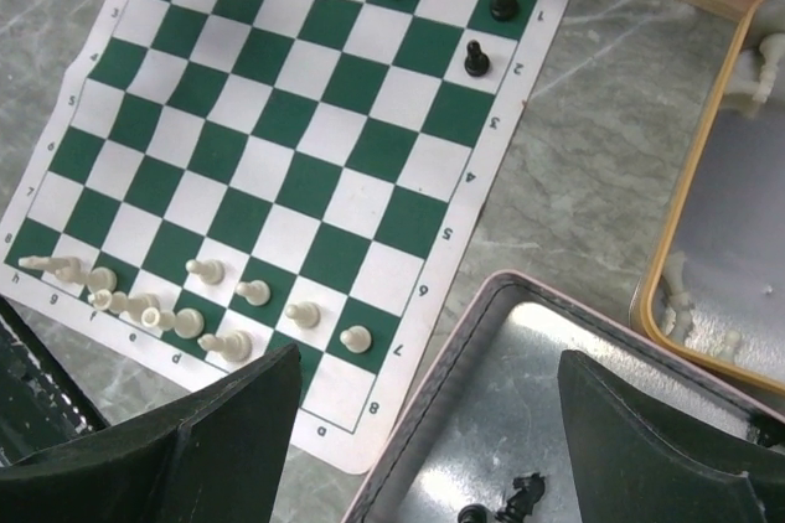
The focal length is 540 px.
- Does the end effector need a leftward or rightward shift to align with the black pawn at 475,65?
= right
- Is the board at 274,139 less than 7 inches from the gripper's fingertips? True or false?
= False.
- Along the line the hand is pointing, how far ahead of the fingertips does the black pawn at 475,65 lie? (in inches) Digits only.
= 9.3
